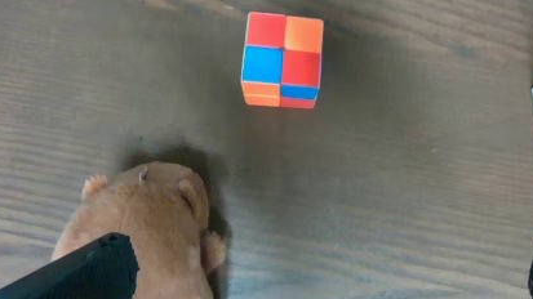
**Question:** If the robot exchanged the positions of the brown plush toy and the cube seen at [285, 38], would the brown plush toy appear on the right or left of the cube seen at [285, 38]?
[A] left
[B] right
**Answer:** B

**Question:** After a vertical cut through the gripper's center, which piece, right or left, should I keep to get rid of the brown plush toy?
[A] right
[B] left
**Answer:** A

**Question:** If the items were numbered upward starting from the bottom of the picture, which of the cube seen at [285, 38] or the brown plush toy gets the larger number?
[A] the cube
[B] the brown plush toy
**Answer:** A

